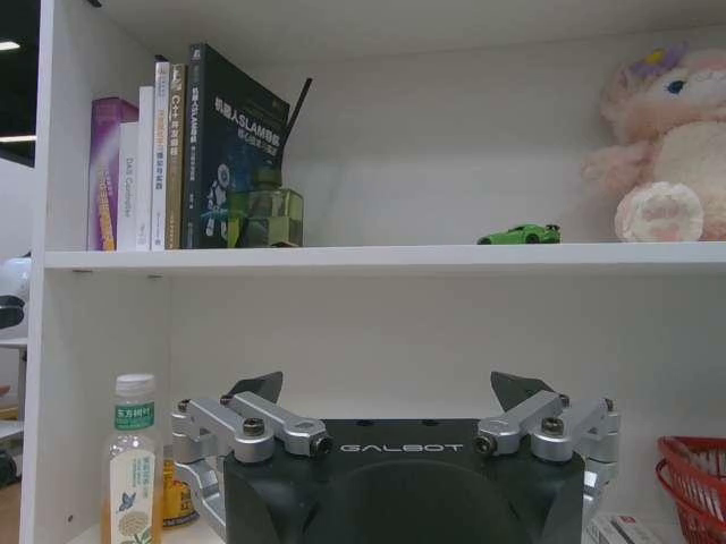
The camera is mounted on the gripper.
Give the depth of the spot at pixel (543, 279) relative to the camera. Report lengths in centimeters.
approx. 62.4 centimeters

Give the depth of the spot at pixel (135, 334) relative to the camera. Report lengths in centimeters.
approx. 64.7 centimeters

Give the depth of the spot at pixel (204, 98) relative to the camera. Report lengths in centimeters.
approx. 53.4 centimeters

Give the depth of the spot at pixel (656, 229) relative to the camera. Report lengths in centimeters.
approx. 41.9 centimeters

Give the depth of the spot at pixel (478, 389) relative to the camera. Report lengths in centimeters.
approx. 63.6 centimeters

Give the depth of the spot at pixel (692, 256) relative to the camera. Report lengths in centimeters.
approx. 37.8 centimeters

